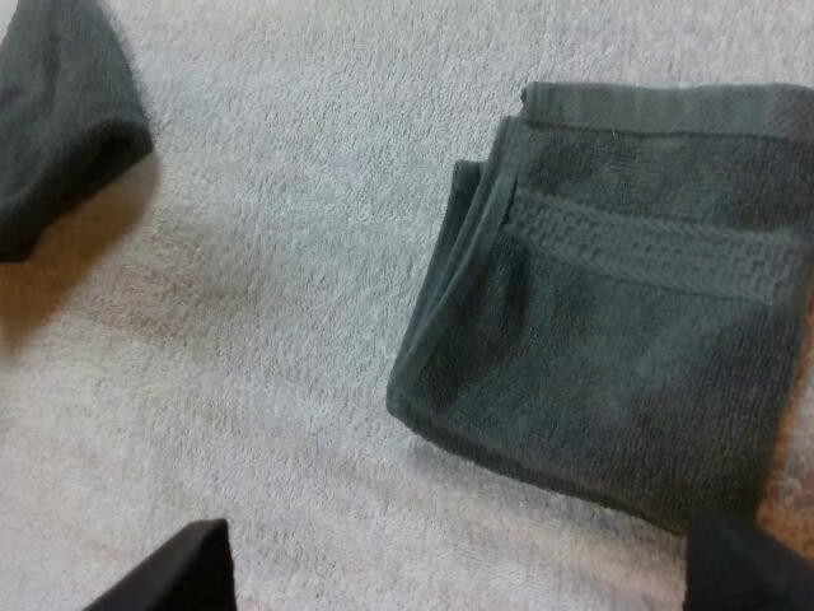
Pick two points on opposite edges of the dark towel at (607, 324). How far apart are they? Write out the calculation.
Real size: about 16.1 cm
Endpoints: (560, 490), (674, 91)
Apparent size = sqrt((674 - 560)^2 + (490 - 91)^2) = 415 px
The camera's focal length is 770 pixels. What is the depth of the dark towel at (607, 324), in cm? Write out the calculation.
Distance from the camera = focal length * real size / apparent size = 770 * 16.1 / 415 = 29.9 cm
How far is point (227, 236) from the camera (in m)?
0.425
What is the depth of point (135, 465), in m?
0.420
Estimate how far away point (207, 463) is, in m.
0.398
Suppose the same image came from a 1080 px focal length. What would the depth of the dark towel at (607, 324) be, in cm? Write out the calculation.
Distance from the camera = focal length * real size / apparent size = 1080 * 16.1 / 415 = 41.9 cm
